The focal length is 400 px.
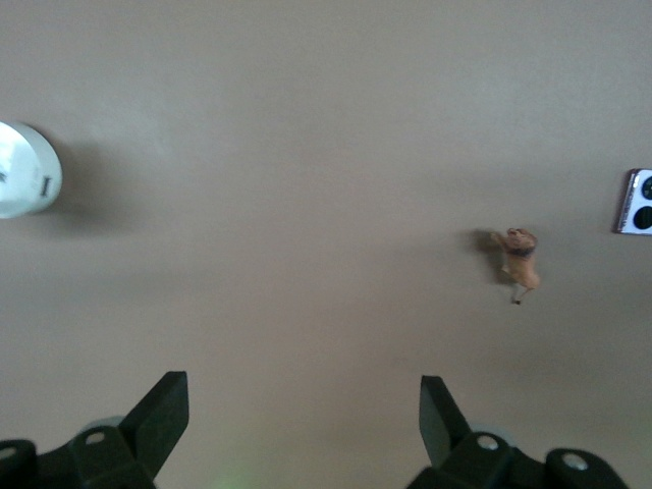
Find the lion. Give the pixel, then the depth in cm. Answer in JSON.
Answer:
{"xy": [520, 261], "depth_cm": 49.0}

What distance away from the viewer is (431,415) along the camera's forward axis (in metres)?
0.134

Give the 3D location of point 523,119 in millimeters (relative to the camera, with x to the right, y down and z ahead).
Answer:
(247, -164, 499)

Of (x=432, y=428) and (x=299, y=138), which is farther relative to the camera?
(x=299, y=138)

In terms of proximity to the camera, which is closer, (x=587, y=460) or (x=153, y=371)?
(x=587, y=460)

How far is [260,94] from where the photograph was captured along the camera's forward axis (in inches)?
19.23

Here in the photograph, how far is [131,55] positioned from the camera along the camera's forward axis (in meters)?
0.476

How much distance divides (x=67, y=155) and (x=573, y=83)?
64.8 cm

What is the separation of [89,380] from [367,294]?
0.434 meters

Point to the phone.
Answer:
[639, 202]

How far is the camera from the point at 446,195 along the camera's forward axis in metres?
0.522

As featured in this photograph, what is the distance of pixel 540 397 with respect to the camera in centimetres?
60.0

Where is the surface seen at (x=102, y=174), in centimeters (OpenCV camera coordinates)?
(-29.5, -9.7, 51.1)

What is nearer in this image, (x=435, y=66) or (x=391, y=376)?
(x=435, y=66)

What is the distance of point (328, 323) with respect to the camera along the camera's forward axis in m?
0.565

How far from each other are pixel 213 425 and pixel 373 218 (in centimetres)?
40.0

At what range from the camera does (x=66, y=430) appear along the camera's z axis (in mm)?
606

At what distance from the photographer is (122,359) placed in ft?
1.890

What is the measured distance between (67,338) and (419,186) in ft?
1.781
